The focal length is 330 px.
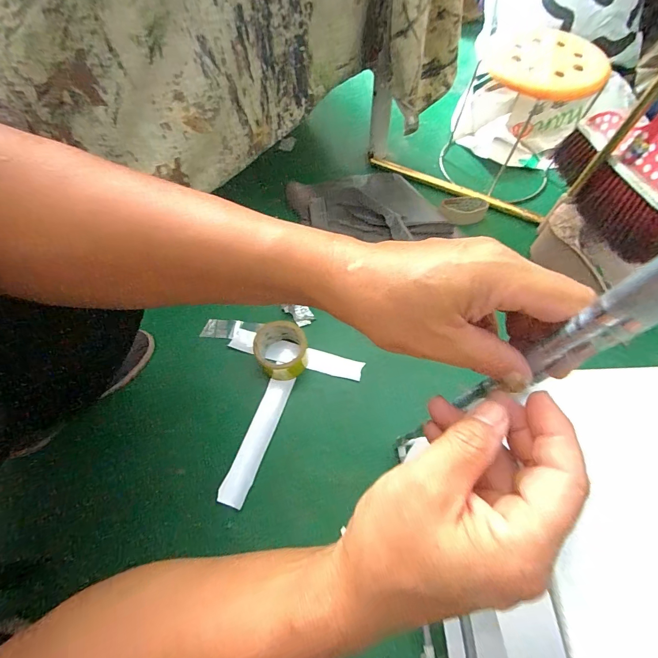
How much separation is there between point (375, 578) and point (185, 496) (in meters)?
0.470

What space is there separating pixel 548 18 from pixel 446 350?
3.613 feet

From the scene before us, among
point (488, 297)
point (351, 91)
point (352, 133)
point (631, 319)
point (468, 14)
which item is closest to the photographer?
point (631, 319)

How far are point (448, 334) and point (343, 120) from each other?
0.853m

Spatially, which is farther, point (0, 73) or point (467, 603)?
point (0, 73)

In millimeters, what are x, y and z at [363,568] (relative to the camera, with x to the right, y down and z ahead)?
(16, 112, 155)

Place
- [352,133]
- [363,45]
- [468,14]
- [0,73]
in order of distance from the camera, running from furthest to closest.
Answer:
1. [468,14]
2. [352,133]
3. [363,45]
4. [0,73]

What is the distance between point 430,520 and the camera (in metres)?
0.150

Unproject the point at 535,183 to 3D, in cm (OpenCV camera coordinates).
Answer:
(53.5, -37.7, 86.6)

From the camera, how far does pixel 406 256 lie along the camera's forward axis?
0.181 m

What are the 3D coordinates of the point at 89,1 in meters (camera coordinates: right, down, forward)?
(-0.267, -0.365, 0.371)

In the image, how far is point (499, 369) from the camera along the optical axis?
185 millimetres

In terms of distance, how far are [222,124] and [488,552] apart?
0.623 meters

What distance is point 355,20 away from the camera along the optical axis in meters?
0.551

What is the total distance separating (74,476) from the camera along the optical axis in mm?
509

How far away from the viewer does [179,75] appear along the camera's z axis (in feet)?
1.501

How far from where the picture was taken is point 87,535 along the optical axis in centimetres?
47.2

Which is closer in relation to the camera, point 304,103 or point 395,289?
point 395,289

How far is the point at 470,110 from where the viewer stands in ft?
3.023

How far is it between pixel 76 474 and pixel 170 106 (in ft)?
1.859

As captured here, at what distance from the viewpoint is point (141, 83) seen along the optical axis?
45.1cm

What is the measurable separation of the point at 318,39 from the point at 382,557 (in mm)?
711

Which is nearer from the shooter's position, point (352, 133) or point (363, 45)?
point (363, 45)
